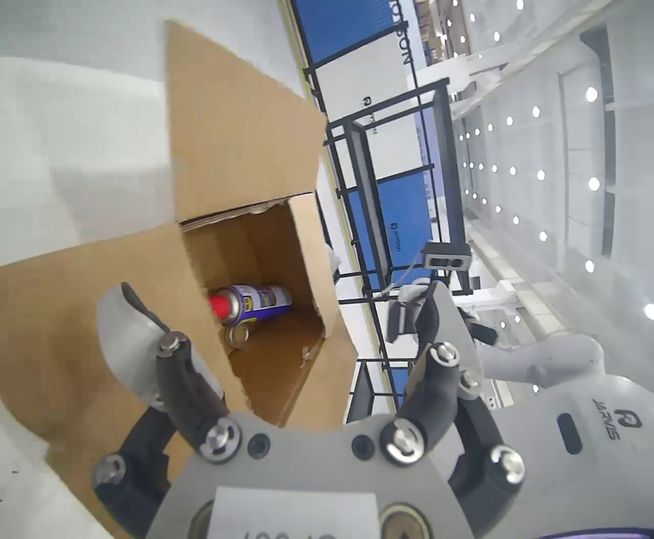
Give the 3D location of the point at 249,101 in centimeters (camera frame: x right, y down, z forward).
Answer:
(-5.2, -14.1, 19.5)

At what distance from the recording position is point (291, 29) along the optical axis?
2437mm

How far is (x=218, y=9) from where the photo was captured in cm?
146.4

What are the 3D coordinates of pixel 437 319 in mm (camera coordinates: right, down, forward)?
(52, 19, 101)

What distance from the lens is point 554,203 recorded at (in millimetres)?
4736

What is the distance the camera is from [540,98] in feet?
14.269

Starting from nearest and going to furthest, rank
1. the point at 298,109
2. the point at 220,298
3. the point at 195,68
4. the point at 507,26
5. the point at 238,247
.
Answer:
the point at 195,68
the point at 298,109
the point at 220,298
the point at 238,247
the point at 507,26

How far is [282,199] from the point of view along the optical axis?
0.297 metres

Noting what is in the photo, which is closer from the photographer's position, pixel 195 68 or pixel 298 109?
pixel 195 68

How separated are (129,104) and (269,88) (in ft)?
0.751

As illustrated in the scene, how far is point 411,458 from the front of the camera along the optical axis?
51 millimetres

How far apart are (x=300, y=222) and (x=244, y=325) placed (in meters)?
0.218

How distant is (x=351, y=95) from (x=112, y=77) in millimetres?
2919

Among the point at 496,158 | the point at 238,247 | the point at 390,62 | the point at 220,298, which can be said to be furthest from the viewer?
the point at 496,158

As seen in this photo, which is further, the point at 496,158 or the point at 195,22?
the point at 496,158

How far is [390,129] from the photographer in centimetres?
253.1

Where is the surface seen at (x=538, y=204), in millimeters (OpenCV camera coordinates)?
(4952, -1508, 5097)

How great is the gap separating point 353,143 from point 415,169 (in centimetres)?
207.2

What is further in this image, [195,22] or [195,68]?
[195,22]

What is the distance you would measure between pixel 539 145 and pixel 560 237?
1954mm

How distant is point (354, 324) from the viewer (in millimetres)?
2915

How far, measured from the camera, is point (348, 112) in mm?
2661

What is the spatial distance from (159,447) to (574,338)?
2.457 feet
